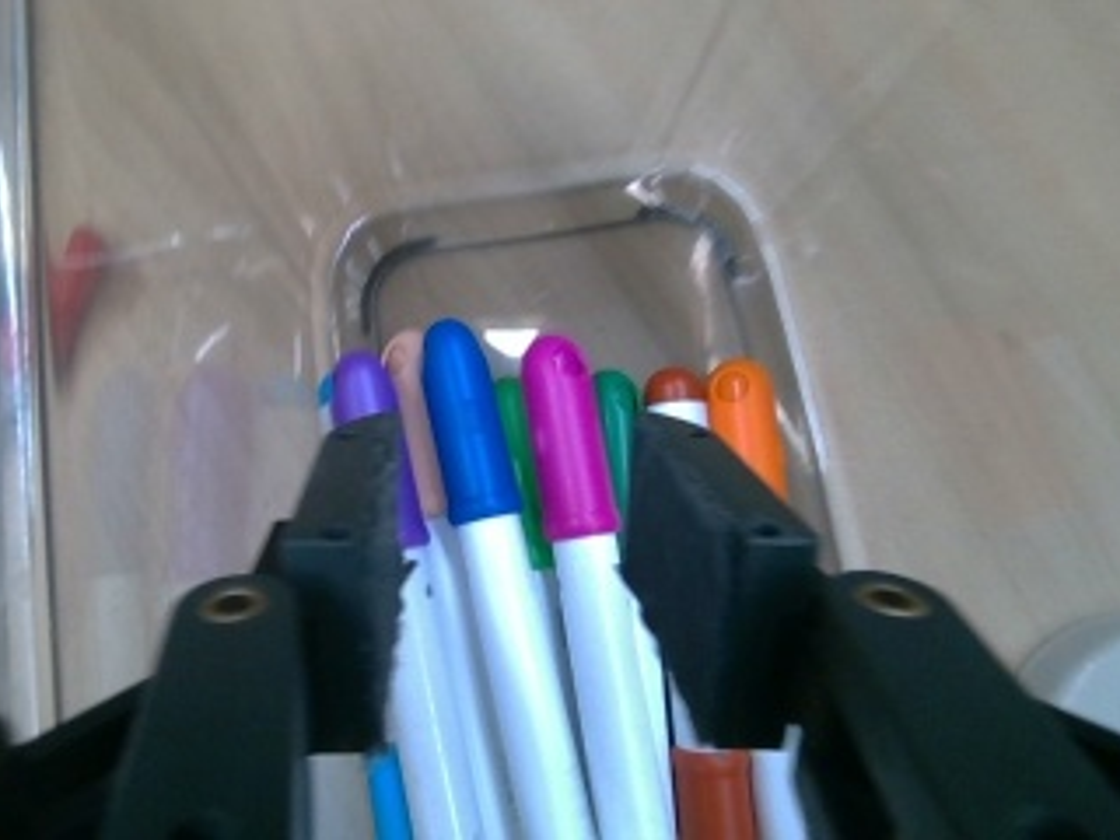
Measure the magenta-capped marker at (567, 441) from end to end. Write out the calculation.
Actual size ≈ 4.6 cm
Edge pixels: (550, 336), (583, 532)
Apparent size = sqrt((583 - 550)^2 + (532 - 336)^2) = 199 px
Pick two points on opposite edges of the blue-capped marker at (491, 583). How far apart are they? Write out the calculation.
Actual size ≈ 1.4 cm
Edge pixels: (469, 589), (530, 574)
Apparent size = sqrt((530 - 469)^2 + (589 - 574)^2) = 63 px
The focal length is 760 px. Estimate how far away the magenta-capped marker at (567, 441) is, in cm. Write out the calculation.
Distance = focal length * actual size / apparent size = 760 * 4.6 / 199 = 17.6 cm
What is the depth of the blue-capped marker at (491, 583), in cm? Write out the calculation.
Distance = focal length * actual size / apparent size = 760 * 1.4 / 63 = 16.9 cm
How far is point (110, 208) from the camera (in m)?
0.216
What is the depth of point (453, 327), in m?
0.179
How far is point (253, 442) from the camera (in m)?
0.203
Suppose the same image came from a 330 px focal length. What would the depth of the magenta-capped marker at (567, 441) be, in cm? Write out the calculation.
Distance = focal length * actual size / apparent size = 330 * 4.6 / 199 = 7.6 cm
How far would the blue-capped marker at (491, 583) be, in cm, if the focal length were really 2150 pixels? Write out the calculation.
Distance = focal length * actual size / apparent size = 2150 * 1.4 / 63 = 47.8 cm
